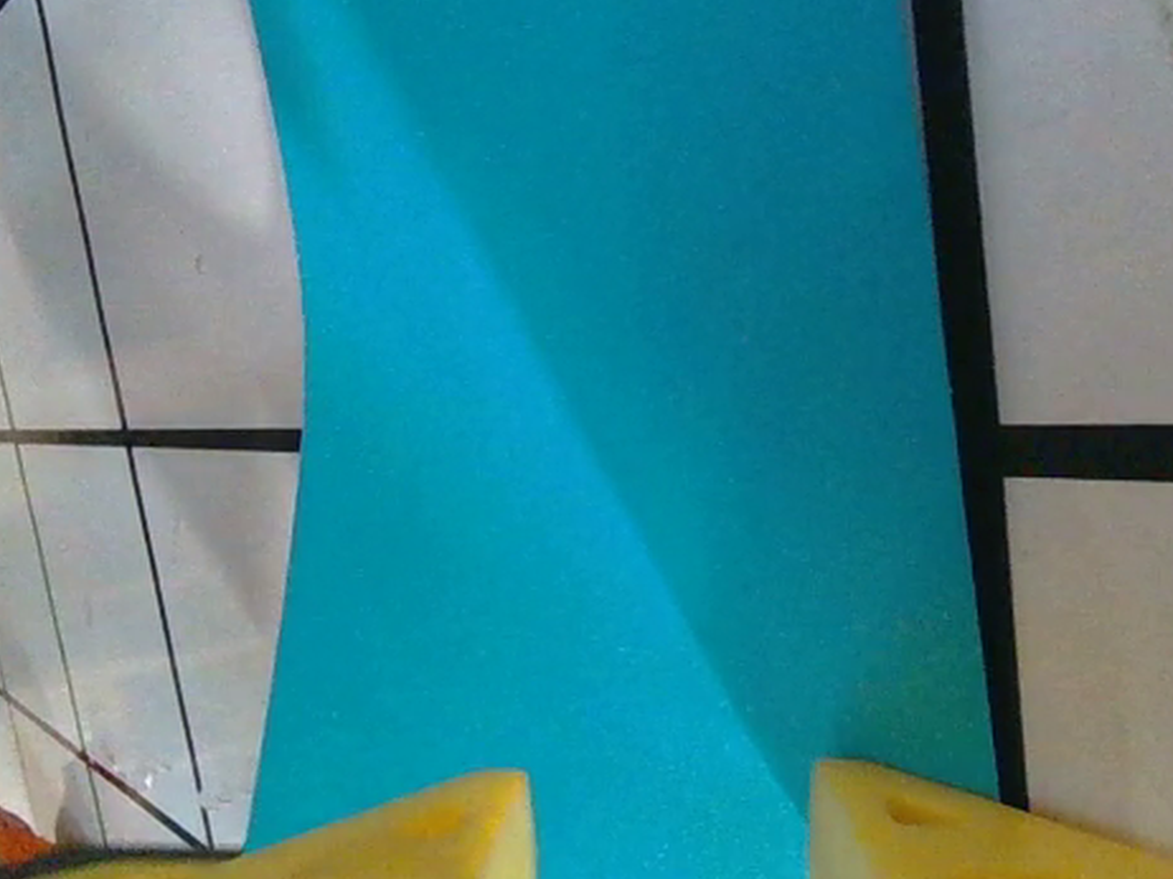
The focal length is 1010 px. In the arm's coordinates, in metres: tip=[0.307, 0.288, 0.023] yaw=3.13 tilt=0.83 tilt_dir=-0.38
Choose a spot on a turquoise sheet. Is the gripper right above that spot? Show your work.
Turquoise sheet: pixel (628, 550)
Spot straight below the gripper: (740, 777)
Offset right in the image ≈ -0.014 m
Offset up in the image ≈ 0.021 m
Image right, in the arm's axes = (cos(yaw), sin(yaw)) = (cos(3.13), sin(3.13)) = (-1.000, 0.012)
Image up, in the arm's axes = (-sin(yaw), cos(yaw)) = (-0.012, -1.000)
Move = offset right × image right + offset up × image up = -0.014 × (-1.000, 0.012) + 0.021 × (-0.012, -1.000) = (0.014, -0.021) m
New position = tip + move = (0.307, 0.288) + (0.014, -0.021) = (0.321, 0.267) m
Distance to move = √(0.014² + (-0.021)²) = 0.025 m
Lined up (within 0.02 m)? 0.025 ≥ 0.02, so no
